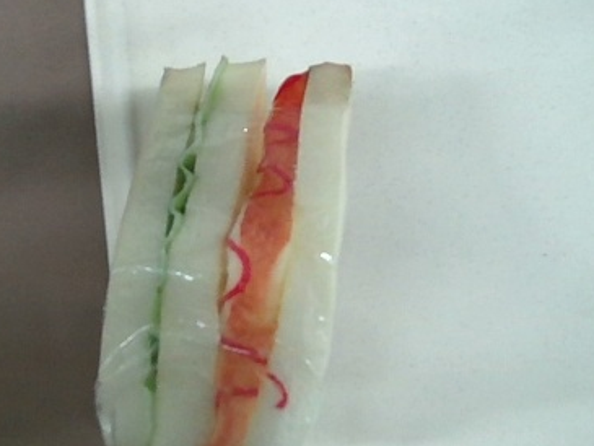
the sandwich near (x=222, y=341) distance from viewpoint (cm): 12.1
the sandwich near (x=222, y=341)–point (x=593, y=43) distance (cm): 17.2
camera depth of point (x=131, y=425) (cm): 11.5
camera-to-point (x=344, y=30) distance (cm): 21.7
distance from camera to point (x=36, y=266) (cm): 24.6
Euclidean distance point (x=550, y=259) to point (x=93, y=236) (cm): 17.4
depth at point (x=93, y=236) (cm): 24.2
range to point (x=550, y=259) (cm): 24.2
